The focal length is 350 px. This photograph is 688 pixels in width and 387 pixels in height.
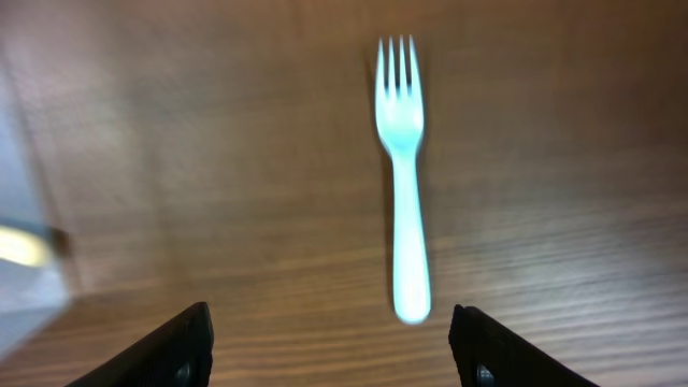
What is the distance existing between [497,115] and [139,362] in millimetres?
152

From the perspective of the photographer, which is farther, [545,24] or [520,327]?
[520,327]

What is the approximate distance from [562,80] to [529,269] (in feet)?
0.281

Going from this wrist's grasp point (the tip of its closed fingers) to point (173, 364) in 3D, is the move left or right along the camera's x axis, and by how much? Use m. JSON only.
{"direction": "left", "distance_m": 0.034}

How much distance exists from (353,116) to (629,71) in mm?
119

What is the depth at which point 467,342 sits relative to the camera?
0.281ft

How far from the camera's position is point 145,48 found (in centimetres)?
15.5

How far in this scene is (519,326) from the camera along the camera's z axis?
16.6 centimetres

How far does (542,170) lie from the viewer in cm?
15.5

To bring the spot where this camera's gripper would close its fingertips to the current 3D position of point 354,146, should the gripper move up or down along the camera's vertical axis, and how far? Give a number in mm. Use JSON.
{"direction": "up", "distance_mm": 55}

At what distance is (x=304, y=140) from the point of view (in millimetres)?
159

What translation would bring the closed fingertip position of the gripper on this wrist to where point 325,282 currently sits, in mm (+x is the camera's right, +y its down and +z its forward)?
(-7, 9, 74)

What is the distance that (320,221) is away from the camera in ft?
0.540

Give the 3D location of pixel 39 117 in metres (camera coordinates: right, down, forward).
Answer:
(-0.141, -0.035, 0.162)

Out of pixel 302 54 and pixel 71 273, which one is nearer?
pixel 302 54

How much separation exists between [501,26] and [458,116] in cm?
4.1

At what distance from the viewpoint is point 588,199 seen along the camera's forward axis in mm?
156

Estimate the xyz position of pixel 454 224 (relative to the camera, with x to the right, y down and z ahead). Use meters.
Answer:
(0.052, 0.015, 0.160)

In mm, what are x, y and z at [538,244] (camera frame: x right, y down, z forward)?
(91, 24, 160)

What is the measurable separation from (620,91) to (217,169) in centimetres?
18.1

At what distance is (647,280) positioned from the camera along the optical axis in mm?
160

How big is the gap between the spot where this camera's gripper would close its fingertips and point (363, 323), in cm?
8.3

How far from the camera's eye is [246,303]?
6.82 inches

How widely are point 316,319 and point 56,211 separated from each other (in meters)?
0.139
